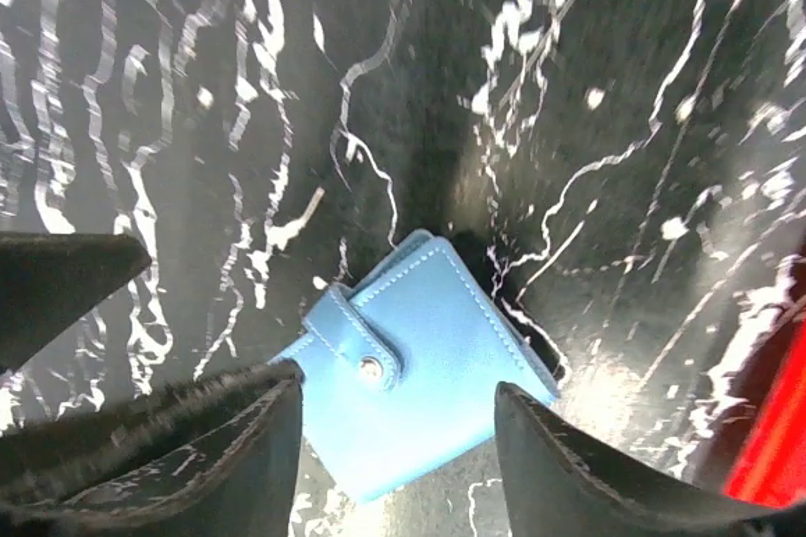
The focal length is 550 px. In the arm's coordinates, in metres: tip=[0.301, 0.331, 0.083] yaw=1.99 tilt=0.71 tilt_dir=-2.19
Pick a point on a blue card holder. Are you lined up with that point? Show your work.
Blue card holder: at (405, 354)
Spot straight below the gripper: (462, 344)
Error right in the image ≈ -0.023 m
Error up in the image ≈ -0.006 m
Image right, in the arm's axes = (cos(yaw), sin(yaw)) = (cos(1.99), sin(1.99)) = (-0.407, 0.913)
Image up, in the arm's axes = (-sin(yaw), cos(yaw)) = (-0.913, -0.407)
Move = error right · image right + error up · image up = -0.023 · (-0.407, 0.913) + (-0.006) · (-0.913, -0.407) = (0.015, -0.019) m
New position = tip + move = (0.301, 0.331) + (0.015, -0.019) = (0.316, 0.312) m
Distance to move = √(0.015² + (-0.019)²) = 0.024 m
Lined up (within 0.02 m)? 0.024 ≥ 0.02, so no
